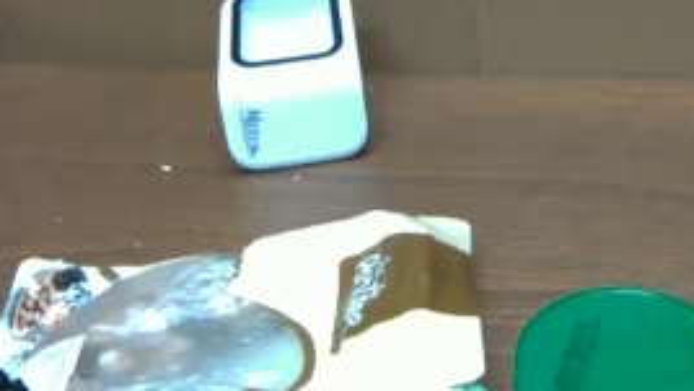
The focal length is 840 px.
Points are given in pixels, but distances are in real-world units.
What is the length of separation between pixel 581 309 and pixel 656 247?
0.602 ft

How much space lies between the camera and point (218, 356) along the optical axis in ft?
1.172

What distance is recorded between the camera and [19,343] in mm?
400

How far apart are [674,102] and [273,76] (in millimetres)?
273

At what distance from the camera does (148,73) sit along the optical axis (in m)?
0.743

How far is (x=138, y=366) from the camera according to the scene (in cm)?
35.8

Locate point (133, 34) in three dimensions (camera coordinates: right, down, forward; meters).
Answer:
(-0.185, -0.143, 0.763)

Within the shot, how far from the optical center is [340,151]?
1.811 ft

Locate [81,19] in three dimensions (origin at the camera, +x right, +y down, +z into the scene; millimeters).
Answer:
(-234, -159, 777)

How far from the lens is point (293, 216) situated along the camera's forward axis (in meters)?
0.506

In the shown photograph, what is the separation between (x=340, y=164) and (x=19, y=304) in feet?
0.679

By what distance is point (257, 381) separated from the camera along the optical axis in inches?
13.38

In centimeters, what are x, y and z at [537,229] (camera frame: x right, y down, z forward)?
(10.4, 1.8, 45.3)

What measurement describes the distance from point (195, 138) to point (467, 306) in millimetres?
331

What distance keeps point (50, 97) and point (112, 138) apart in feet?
0.404

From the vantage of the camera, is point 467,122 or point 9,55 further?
point 9,55

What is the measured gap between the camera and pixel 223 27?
0.575 meters

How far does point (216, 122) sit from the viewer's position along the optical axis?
0.632 m

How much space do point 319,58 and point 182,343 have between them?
23.3 cm
